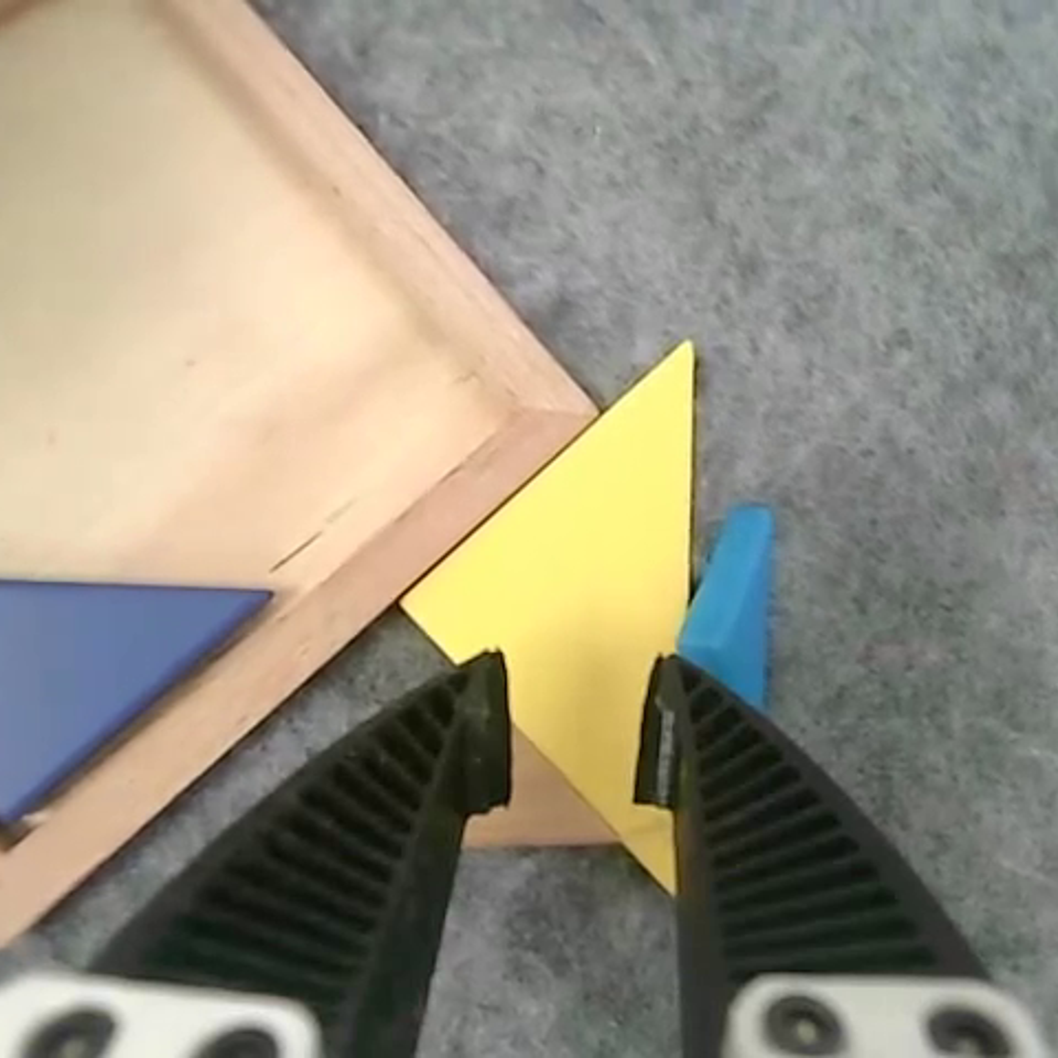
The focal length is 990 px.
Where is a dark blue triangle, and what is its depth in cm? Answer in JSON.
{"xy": [42, 664], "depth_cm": 14.4}
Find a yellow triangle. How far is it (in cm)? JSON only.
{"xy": [580, 554], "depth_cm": 17.0}
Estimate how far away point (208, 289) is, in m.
0.164
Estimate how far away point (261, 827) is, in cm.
9.4
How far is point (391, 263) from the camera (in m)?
0.169
